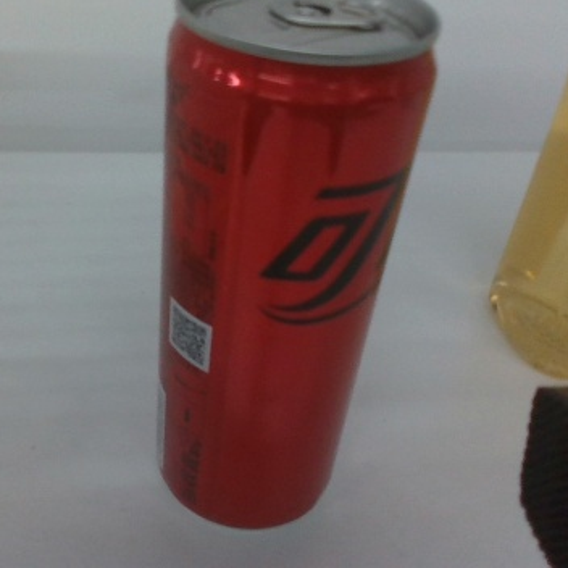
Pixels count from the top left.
Prompt: For the TCP to reach the red soda can @ (300, 66), what translation is needed in the TCP frame? Use cm. Count left and down and forward as positive.
Response: (-1.3, -5.7, +4.1)

